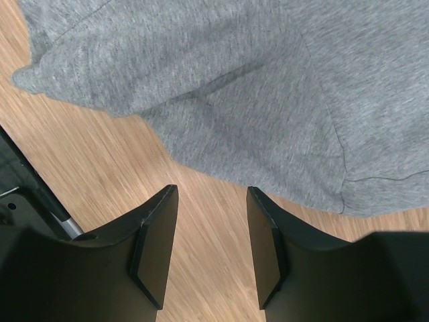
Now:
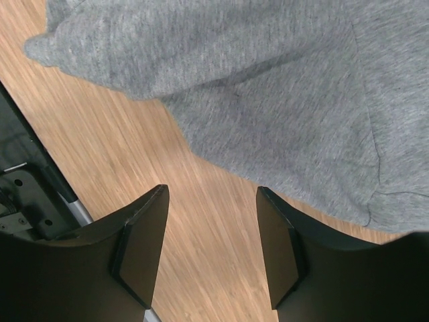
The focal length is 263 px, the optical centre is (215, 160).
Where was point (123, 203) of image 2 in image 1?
[114, 216]
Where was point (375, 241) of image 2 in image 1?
[354, 228]
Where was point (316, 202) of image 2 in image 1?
[293, 195]
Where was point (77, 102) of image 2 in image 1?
[63, 125]
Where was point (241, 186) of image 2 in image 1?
[223, 188]
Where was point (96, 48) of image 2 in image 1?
[77, 74]
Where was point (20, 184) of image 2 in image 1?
[13, 207]
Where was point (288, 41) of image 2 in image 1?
[247, 53]
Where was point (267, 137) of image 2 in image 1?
[241, 140]
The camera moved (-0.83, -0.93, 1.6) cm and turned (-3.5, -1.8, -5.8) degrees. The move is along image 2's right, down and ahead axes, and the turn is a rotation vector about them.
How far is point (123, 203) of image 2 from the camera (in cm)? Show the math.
In image 1: (114, 216)
Lens distortion: small
Corrected for the turn = (114, 216) rotated by (3.5, 1.8, 5.8) degrees = (120, 189)
Shift in y = 189 - 203 = -14 px
Pixels from centre = 189 - 160 = 29 px
Depth = (focal length * move down - pixels from centre * move ahead) / shift = (263 * (-0.93) - 29 * 1.6) / (-14) = (-244.59 - 46.4) / (-14) = -290.99 / (-14) = 20.8 cm
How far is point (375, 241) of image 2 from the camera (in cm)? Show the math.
In image 1: (354, 228)
Lens distortion: small
Corrected for the turn = (354, 228) rotated by (3.5, 1.8, 5.8) degrees = (356, 226)
Shift in x = 356 - 375 = -19 px
Pixels from centre = 356 - 215 = 141 px
Depth = (focal length * move right - pixels from centre * move ahead) / shift = (263 * (-0.83) - 141 * 1.6) / (-19) = (-218.29 - 225.6) / (-19) = -443.89 / (-19) = 23.4 cm
